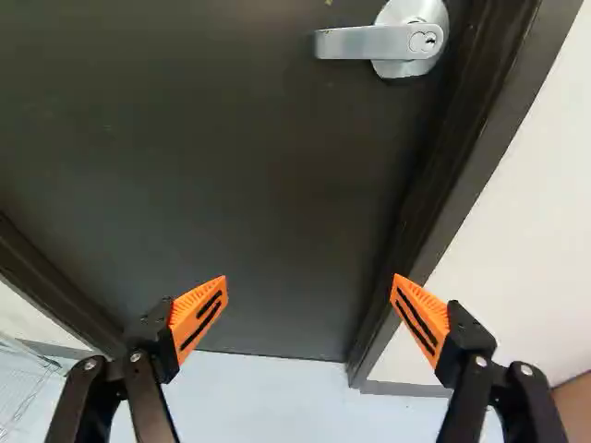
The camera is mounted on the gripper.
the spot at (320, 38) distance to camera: 23.1 centimeters
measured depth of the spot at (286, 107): 28.9 centimeters
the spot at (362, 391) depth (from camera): 79.3 centimeters
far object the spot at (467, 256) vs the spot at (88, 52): the spot at (467, 256)
